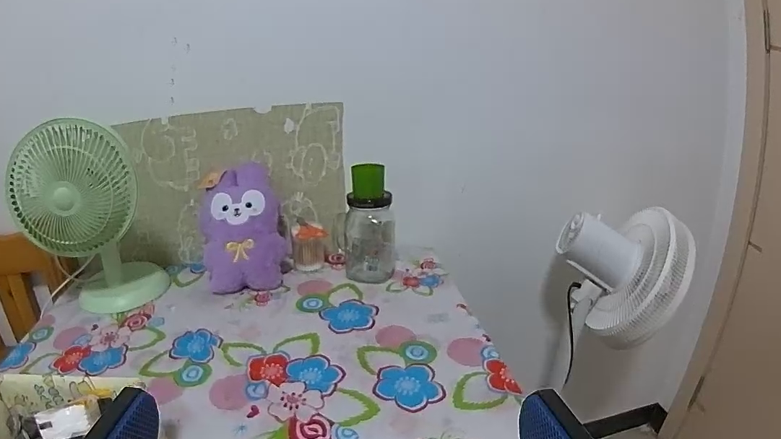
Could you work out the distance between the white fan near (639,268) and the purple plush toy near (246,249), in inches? 27.4in
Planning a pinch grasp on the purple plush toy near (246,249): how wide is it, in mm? 126mm
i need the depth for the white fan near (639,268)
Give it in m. 0.677m
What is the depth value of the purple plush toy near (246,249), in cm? 69.7cm
